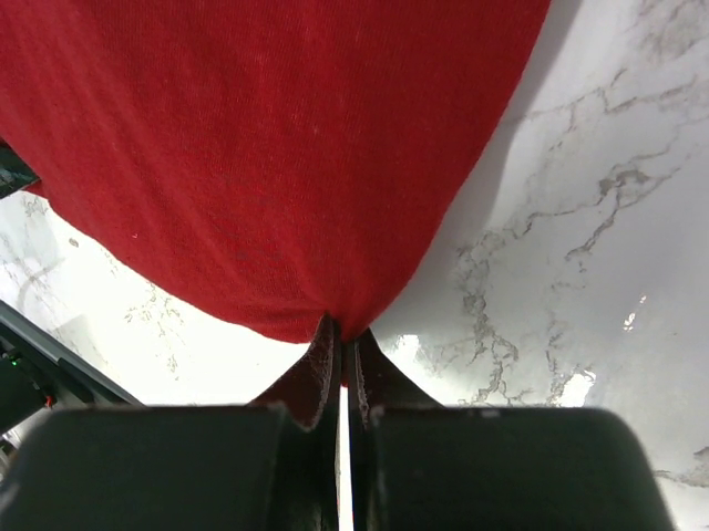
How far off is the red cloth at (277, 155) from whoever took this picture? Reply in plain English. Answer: The red cloth at (277, 155) sits about 11.8 cm away.
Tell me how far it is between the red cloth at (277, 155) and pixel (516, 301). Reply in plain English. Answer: approx 7.5 cm
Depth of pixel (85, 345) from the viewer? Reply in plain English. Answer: 33.5 cm.
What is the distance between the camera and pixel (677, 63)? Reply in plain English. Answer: Depth: 7.5 cm.
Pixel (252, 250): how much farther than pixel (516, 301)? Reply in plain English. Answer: Roughly 2.9 cm farther from the camera.
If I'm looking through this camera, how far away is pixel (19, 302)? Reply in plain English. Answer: Its depth is about 37.8 cm.
